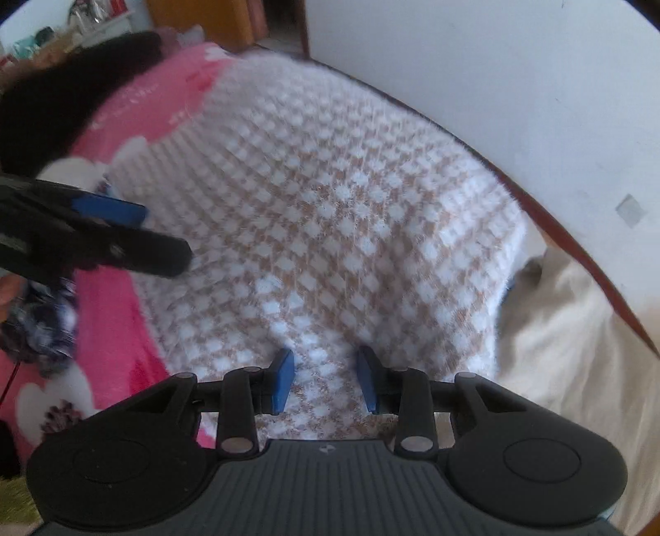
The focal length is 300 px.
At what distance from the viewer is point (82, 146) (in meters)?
0.50

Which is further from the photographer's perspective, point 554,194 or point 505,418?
point 554,194

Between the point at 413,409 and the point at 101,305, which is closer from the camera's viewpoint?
the point at 413,409

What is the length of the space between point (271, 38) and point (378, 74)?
1.07 meters

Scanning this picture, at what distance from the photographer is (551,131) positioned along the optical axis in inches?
24.08

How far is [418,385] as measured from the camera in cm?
8.3

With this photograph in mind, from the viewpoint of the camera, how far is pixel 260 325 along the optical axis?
13.7cm

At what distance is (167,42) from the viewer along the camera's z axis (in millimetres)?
629

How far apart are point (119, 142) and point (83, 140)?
0.537 feet

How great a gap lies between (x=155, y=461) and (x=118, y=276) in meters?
0.37

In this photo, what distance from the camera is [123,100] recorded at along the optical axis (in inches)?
22.66

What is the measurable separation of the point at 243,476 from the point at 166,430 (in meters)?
0.02

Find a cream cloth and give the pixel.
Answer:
(578, 351)

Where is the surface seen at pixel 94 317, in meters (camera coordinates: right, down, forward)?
(-0.298, 0.045, 0.313)

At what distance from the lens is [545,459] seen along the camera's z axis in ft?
0.14

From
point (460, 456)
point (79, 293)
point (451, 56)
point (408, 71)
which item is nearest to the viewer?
point (460, 456)

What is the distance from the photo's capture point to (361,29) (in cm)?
92.2

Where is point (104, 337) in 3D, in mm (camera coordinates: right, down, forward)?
(-270, 67, 301)
